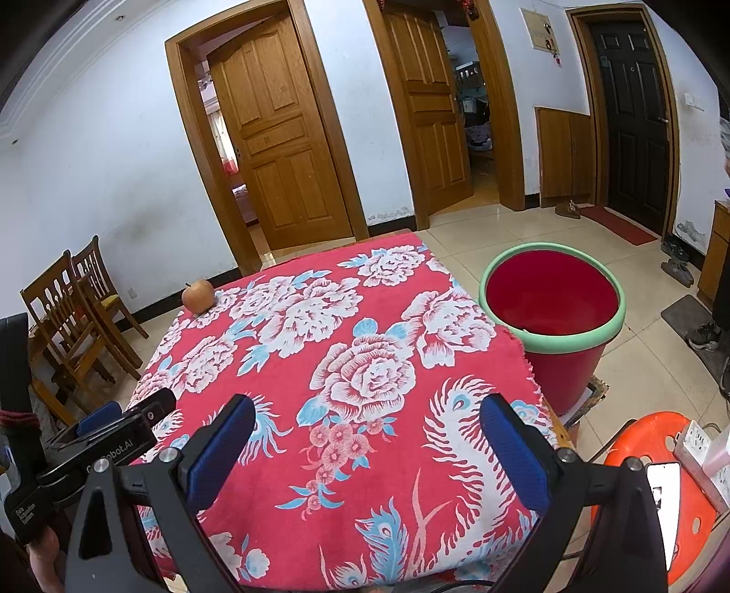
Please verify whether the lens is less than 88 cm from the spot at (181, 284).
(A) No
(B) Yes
A
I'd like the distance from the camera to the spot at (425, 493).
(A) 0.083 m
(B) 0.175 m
B
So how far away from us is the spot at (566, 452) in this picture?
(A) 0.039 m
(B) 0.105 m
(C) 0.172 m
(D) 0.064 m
D
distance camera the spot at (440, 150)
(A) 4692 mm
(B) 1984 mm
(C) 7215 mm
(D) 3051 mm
B
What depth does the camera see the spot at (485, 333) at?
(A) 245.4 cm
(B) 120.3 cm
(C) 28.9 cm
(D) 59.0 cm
C
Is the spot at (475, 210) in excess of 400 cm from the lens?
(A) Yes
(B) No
B
